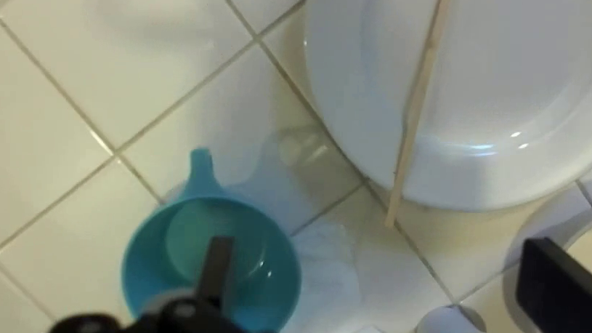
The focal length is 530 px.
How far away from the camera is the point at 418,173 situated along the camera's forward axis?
32.9 centimetres

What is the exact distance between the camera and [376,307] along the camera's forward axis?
1.200 ft

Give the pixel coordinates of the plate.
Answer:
(539, 43)

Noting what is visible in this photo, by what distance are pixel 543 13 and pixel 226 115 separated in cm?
19.6

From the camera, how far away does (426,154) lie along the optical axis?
1.084ft

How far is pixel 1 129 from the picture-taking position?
12.60 inches

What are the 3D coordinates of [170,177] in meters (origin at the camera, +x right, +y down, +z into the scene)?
(-0.080, 0.007, 0.335)

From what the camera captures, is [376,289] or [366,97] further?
[376,289]

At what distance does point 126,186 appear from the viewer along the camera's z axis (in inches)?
13.14

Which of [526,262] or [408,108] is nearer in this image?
[526,262]

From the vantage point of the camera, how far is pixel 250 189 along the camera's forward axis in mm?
340

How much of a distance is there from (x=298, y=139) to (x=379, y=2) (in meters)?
0.092

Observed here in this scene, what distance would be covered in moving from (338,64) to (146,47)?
113 mm

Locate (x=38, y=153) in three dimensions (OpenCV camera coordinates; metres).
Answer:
(-0.159, -0.008, 0.325)

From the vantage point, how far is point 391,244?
356 mm

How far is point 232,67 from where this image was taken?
12.68 inches

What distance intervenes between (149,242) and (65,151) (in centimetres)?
8.1
